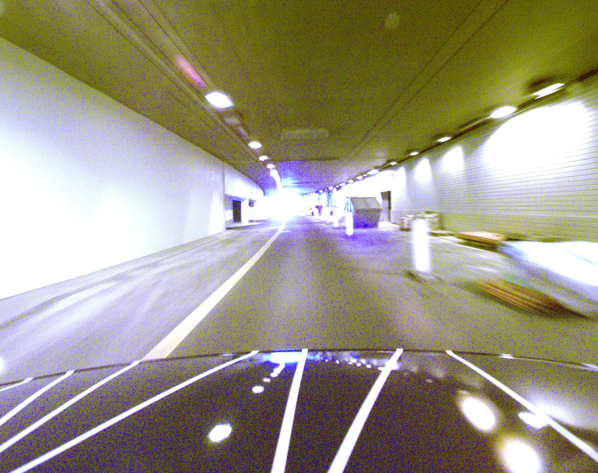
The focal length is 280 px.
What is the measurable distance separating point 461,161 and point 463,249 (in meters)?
4.44

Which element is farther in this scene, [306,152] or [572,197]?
[306,152]

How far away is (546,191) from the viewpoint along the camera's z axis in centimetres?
762

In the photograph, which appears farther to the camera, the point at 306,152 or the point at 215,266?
the point at 306,152

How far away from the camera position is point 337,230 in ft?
58.3

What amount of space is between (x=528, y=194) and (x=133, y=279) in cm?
1131

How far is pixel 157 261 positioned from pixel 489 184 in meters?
11.7

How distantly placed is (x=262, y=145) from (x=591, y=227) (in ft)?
35.4

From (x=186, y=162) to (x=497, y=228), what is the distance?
1214 centimetres

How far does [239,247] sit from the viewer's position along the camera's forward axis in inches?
477

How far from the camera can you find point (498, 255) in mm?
8361

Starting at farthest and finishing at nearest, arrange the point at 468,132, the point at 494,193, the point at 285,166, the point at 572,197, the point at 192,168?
the point at 285,166 → the point at 192,168 → the point at 468,132 → the point at 494,193 → the point at 572,197

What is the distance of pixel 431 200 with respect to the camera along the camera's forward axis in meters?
14.6

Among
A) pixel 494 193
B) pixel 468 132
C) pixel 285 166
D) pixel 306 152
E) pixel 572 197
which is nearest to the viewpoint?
pixel 572 197

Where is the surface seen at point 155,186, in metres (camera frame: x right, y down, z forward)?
(-4.76, -1.68, 9.29)

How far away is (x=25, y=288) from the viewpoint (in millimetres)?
5214

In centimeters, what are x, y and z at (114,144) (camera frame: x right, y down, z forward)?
(-485, -243, 726)

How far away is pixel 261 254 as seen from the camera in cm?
1004

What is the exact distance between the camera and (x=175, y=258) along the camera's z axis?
31.4 feet

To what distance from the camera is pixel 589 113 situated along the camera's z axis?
6.21 metres

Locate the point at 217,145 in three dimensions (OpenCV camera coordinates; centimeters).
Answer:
(-358, -397, 1198)

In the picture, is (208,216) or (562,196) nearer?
(562,196)

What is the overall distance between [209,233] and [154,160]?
19.6 ft
